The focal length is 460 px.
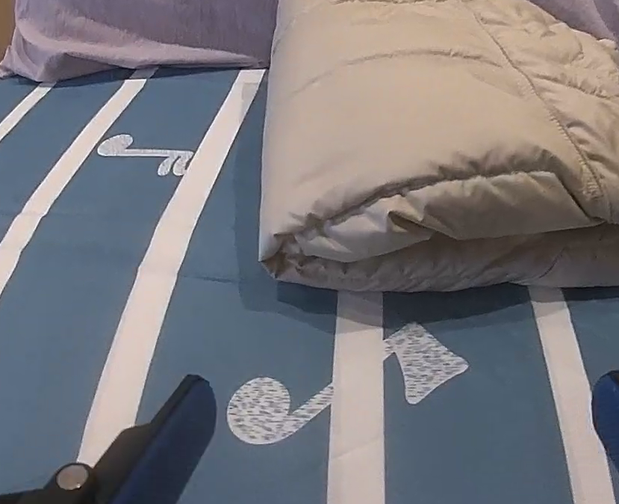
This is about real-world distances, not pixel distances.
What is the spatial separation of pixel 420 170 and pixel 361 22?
0.457 ft

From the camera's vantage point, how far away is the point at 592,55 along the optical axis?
292mm

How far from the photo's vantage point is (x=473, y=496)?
8.13 inches

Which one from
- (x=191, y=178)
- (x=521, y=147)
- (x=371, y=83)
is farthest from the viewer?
(x=191, y=178)

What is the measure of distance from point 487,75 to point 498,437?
21.9cm

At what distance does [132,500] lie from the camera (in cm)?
7.1

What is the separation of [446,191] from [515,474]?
16.1 cm

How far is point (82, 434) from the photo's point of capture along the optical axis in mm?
223

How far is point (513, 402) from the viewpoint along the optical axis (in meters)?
0.242

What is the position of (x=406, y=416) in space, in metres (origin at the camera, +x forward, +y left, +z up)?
(0.240, -0.052, -0.092)

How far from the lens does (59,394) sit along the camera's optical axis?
0.776 ft

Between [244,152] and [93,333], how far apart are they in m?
0.201

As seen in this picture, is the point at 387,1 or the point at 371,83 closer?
the point at 371,83

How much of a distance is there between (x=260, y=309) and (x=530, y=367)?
0.574ft

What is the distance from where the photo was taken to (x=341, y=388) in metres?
0.252

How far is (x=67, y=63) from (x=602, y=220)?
0.562m

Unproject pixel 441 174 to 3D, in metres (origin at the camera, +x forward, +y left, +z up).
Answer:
(0.226, -0.067, 0.040)

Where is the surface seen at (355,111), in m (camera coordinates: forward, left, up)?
(0.252, -0.025, 0.080)

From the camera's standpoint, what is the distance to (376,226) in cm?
23.6

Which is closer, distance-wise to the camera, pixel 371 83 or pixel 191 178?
pixel 371 83

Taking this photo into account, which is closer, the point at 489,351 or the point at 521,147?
the point at 521,147

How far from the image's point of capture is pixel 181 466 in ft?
0.298

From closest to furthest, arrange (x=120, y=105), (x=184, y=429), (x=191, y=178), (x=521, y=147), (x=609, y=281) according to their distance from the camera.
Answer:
(x=184, y=429)
(x=521, y=147)
(x=609, y=281)
(x=191, y=178)
(x=120, y=105)
